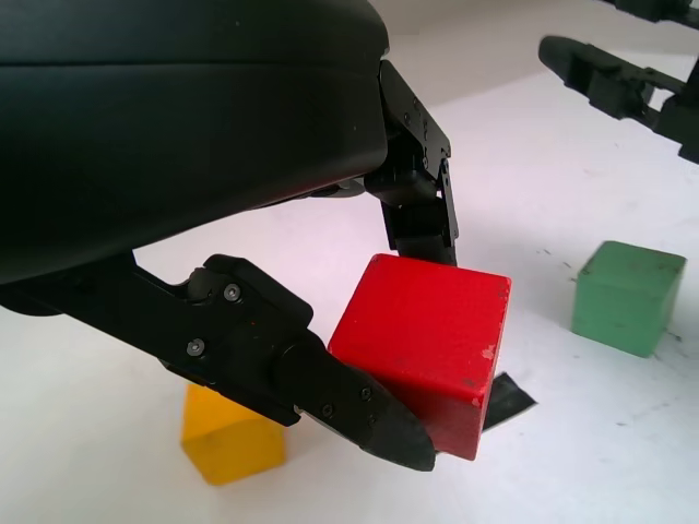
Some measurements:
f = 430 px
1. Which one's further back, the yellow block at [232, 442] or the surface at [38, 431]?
The surface at [38, 431].
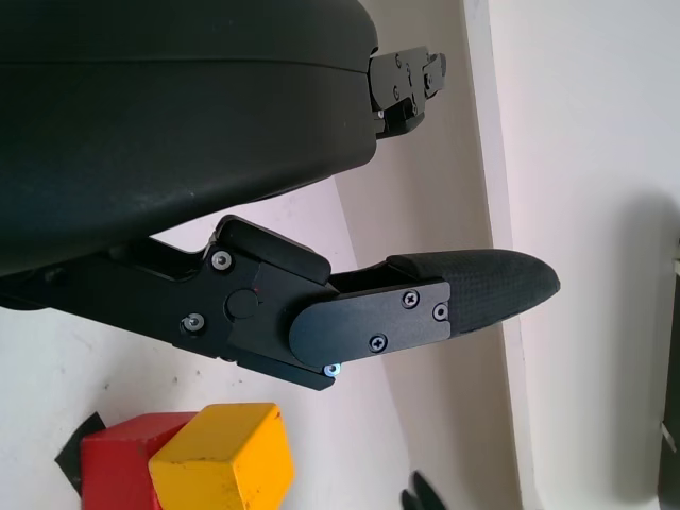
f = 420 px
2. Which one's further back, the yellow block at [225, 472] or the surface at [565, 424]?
The surface at [565, 424].
